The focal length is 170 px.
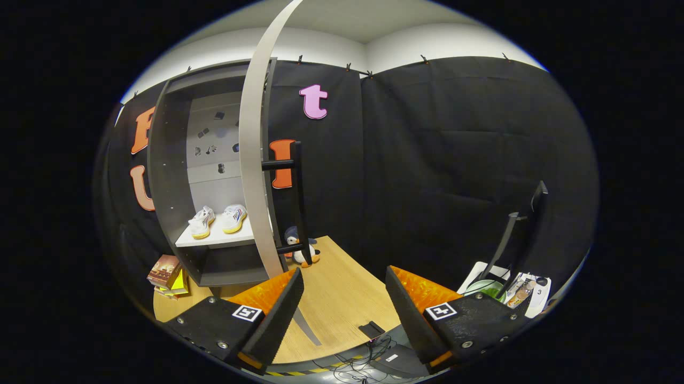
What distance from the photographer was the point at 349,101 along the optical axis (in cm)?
109.0

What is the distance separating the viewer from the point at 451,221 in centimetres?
81.8

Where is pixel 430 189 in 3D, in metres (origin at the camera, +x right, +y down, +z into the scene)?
(0.468, -0.060, 0.899)

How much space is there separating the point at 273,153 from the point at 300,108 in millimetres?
388

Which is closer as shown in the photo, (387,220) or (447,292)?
(447,292)

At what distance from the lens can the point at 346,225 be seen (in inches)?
51.96

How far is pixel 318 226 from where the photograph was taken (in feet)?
3.964

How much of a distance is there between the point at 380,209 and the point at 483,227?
28.82 inches

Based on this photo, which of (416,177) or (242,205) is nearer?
(242,205)

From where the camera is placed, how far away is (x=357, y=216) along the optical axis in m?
1.354

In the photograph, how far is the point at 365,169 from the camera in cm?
130.1

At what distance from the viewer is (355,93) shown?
3.537ft

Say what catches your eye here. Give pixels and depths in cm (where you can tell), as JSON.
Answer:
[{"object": "wooden table", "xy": [342, 288], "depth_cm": 59.9}, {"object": "dark shoe cabinet", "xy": [171, 176]}, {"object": "small penguin plush", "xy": [308, 255]}, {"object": "long black bar handle", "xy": [299, 197]}, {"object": "green bowl", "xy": [486, 289]}, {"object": "black stand", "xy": [526, 224]}]

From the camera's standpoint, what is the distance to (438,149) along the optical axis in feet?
2.639

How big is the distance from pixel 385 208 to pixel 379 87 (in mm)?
1009

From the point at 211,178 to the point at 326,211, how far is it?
2.624 feet

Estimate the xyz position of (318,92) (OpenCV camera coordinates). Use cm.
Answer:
(-18.9, -83.4, 97.5)

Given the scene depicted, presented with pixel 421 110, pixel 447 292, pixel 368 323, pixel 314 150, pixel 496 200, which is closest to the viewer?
pixel 447 292
